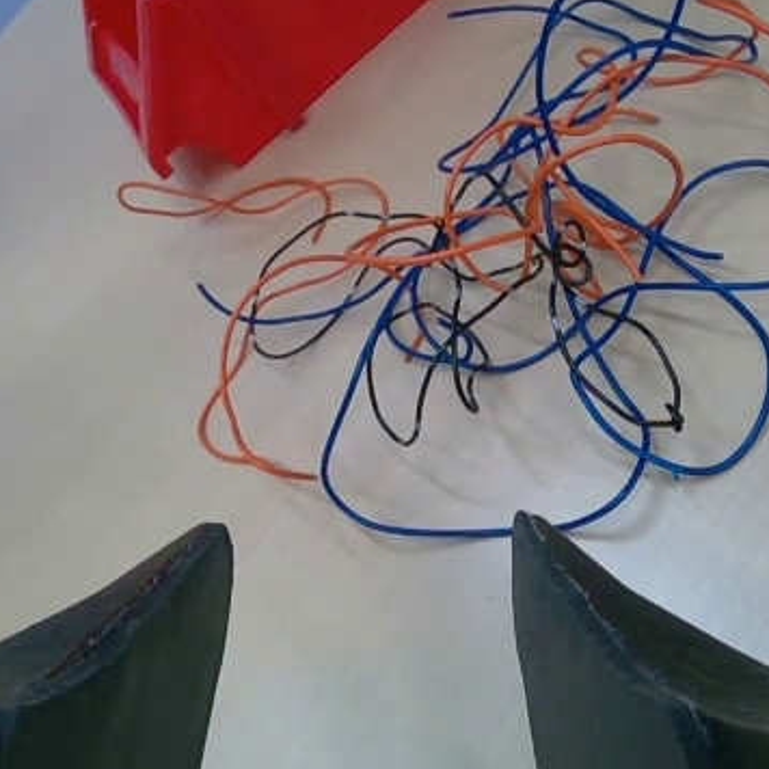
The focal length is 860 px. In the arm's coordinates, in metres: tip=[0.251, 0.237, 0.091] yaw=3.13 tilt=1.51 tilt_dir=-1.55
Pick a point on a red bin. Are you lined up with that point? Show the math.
Red bin: pixel (225, 11)
Where the gripper would land if lowered straight down: (524, 670)
Offset right in the picture ~ -0.064 m
Offset up in the picture ~ 0.236 m
Picture right, in the arm's axes = (cos(yaw), sin(yaw)) = (cos(3.13), sin(3.13)) = (-1.000, 0.012)
Picture up, in the arm's axes = (-sin(yaw), cos(yaw)) = (-0.012, -1.000)
Move = offset right * picture right + offset up * picture up = -0.064 * (-1.000, 0.012) + 0.236 * (-0.012, -1.000) = (0.061, -0.237) m
Goal = tip + move = (0.251, 0.237) + (0.061, -0.237) = (0.312, 0.000) m
Distance to move = sqrt(0.061**2 + (-0.237)**2) = 0.245 m
Lined up (within 0.02 m)? 0.245 >= 0.02, so no
